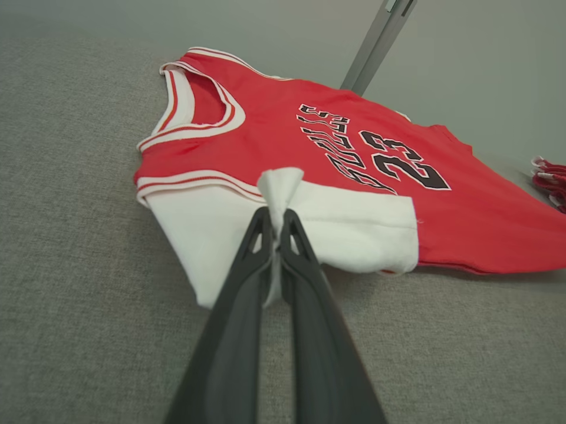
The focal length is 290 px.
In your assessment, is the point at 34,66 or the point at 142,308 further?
the point at 34,66

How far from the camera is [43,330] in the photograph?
0.111 m

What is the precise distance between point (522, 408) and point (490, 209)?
15.7 centimetres

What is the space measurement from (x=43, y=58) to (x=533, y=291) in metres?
0.450

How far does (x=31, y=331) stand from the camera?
109mm

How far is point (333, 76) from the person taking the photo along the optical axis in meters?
0.667

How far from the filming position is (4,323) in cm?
10.7

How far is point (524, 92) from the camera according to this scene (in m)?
0.725

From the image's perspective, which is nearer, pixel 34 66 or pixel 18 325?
pixel 18 325

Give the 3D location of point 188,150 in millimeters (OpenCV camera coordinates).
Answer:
(-63, -41, 191)

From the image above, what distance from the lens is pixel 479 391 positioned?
16.9 centimetres

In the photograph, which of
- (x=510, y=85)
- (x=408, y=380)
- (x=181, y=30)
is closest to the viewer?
(x=408, y=380)

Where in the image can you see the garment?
(361, 177)

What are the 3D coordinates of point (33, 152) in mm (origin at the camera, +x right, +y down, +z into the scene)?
(-148, -35, 159)

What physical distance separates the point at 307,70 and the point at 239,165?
54.0 centimetres

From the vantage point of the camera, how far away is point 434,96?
717 millimetres

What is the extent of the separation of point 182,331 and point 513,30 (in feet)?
2.794

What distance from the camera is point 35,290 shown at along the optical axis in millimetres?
118
